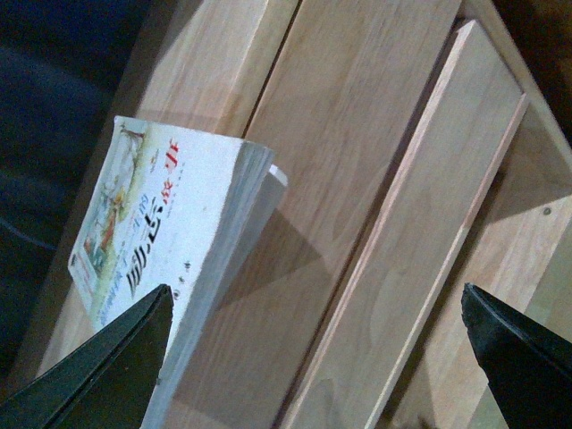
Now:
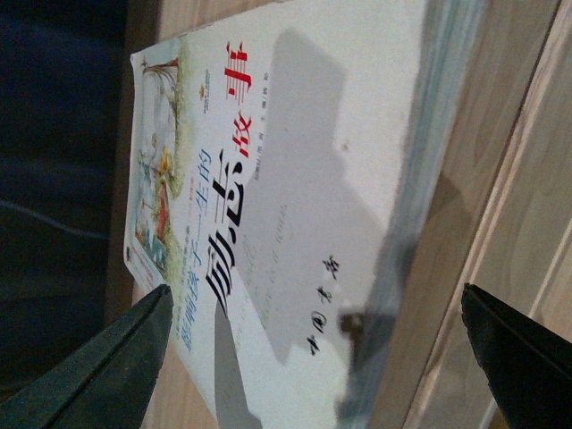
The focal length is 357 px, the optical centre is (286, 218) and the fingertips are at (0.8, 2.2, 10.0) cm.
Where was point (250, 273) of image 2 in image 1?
[152, 271]
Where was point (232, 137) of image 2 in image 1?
[161, 191]
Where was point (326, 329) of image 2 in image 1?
[179, 297]
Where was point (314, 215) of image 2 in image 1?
[186, 240]
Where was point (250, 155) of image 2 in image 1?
[167, 203]
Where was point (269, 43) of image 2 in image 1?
[188, 148]
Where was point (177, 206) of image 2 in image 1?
[120, 227]
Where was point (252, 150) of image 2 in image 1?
[169, 201]
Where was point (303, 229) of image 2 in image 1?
[180, 246]
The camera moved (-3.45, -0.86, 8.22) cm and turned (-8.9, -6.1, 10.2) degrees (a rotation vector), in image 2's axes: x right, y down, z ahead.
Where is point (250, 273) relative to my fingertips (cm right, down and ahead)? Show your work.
Match in image 1: (152, 271)
Lens distortion: small
With the camera's turn undone = (152, 271) rotated by (8.9, 6.1, -10.2) degrees = (201, 233)
Shift in x = 201 - 250 = -49 px
Pixels from centre = 201 - 286 = -85 px
Depth = (focal length * move right - pixels from centre * move ahead) / shift = (357 * (-3.45) - (-85) * 8.22) / (-49) = (-1231.65 - (-698.7)) / (-49) = -532.95 / (-49) = 10.9 cm
Right of the camera = (x - centre x) * depth / focal length = (250 - 286) * 10.9 / 357 = -1.1 cm
Down from the camera = (y - centre y) * depth / focal length = (273 - 218) * 10.9 / 357 = 1.7 cm
From the fingertips = (right, down, depth) - fingertips = (-1.1, 1.7, 10.9) - (0.8, 2.2, 10.0) = (-1.9, -0.5, 0.9) cm
Between the fingers? maybe
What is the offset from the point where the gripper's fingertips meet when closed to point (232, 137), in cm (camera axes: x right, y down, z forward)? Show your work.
Match in image 1: (161, 191)
Lens distortion: small
With the camera's turn undone = (161, 191) rotated by (8.9, 6.1, -10.2) degrees = (193, 155)
Shift in x = 193 - 232 = -39 px
Pixels from centre = 193 - 286 = -93 px
Depth = (focal length * move right - pixels from centre * move ahead) / shift = (357 * (-3.45) - (-93) * 8.22) / (-39) = (-1231.65 - (-764.46)) / (-39) = -467.19 / (-39) = 12.0 cm
Right of the camera = (x - centre x) * depth / focal length = (232 - 286) * 12.0 / 357 = -1.8 cm
Down from the camera = (y - centre y) * depth / focal length = (137 - 218) * 12.0 / 357 = -2.7 cm
From the fingertips = (right, down, depth) - fingertips = (-1.8, -2.7, 12.0) - (0.8, 2.2, 10.0) = (-2.6, -4.9, 2.0) cm
Between the fingers? no
